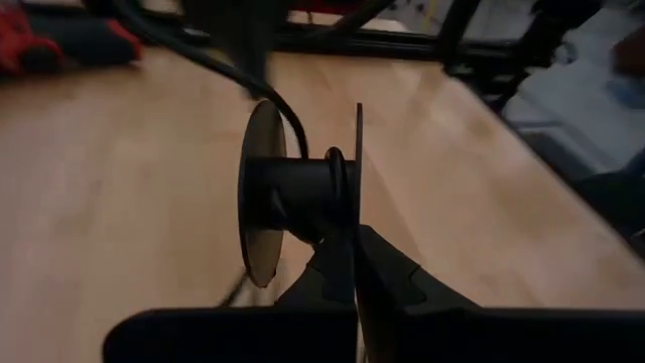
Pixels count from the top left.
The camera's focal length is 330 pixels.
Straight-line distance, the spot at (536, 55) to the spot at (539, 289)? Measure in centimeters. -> 57.7 centimetres
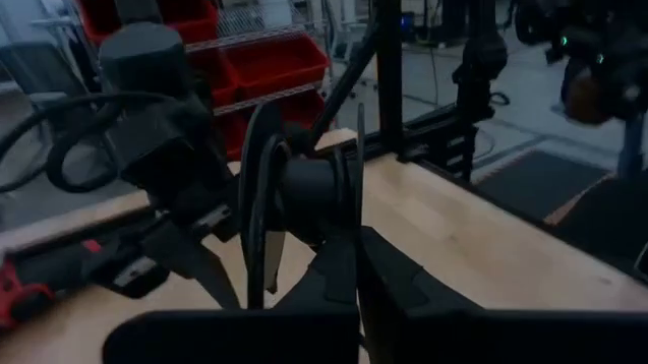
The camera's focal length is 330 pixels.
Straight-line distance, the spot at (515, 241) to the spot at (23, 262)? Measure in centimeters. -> 66.9 centimetres
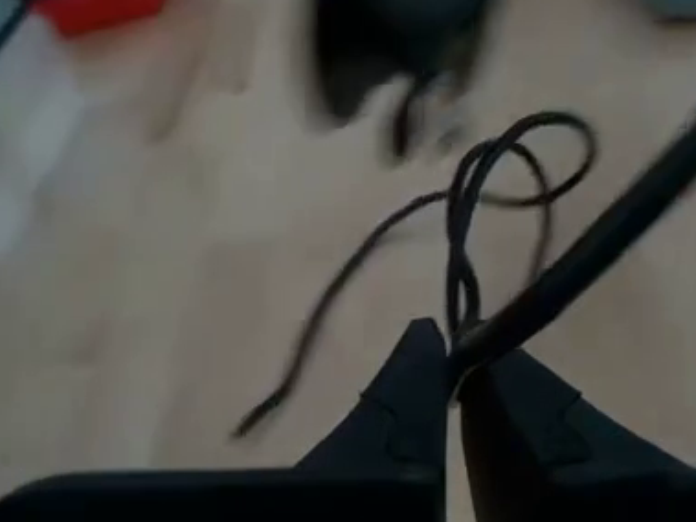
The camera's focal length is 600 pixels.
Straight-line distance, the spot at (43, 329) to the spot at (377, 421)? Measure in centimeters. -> 29.1 centimetres
